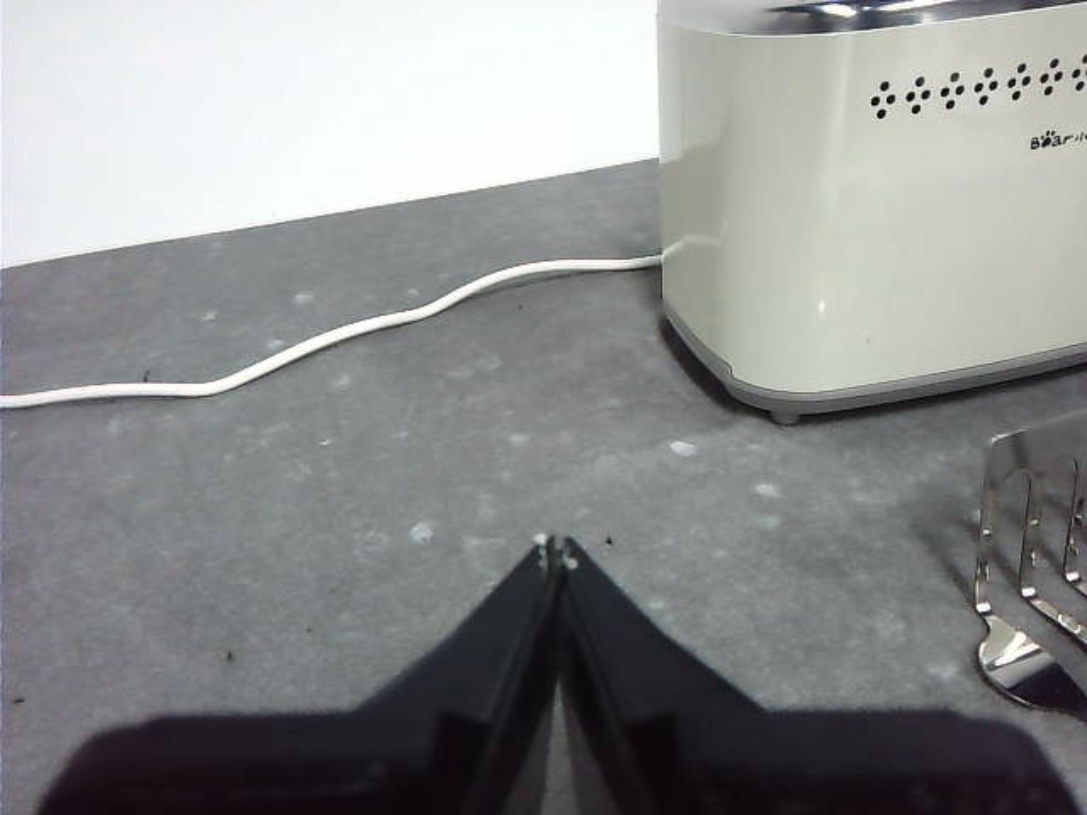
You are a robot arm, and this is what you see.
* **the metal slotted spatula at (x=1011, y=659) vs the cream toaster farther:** The cream toaster
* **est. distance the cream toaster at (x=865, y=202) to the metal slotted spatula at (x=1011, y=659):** 169 mm
